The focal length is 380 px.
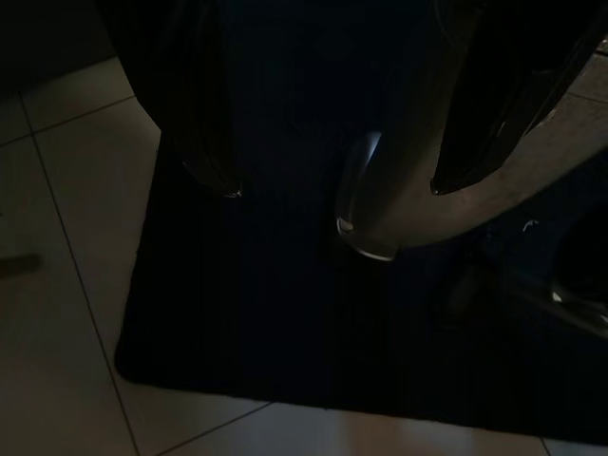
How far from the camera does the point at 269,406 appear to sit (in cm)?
60.2

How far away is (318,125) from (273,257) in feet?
0.83

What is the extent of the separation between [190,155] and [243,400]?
0.59 m

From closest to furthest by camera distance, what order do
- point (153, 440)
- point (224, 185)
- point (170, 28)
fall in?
point (170, 28) → point (224, 185) → point (153, 440)

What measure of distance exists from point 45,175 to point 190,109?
753 mm

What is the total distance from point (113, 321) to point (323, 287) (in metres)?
0.35

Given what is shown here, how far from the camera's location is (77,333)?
0.61 m

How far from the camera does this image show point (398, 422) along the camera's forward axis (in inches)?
24.15

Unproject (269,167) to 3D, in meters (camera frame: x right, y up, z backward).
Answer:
(-0.065, 0.113, -0.669)

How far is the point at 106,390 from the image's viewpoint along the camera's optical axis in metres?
0.59

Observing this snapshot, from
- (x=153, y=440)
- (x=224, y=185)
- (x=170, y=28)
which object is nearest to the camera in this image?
(x=170, y=28)

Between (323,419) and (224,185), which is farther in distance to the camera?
(323,419)

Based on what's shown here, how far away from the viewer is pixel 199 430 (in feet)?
1.93

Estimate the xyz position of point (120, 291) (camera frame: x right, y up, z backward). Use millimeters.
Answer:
(-309, -99, -625)

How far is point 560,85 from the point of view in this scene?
67 mm

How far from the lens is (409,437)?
2.013 ft

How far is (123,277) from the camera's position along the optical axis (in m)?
0.63

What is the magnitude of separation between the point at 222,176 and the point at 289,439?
2.000 feet

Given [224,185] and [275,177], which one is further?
[275,177]

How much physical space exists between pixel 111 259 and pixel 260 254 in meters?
0.25

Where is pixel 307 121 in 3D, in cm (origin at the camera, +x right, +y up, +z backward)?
(0.3, 20.2, -69.1)

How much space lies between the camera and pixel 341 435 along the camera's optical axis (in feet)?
1.99

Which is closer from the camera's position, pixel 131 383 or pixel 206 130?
pixel 206 130
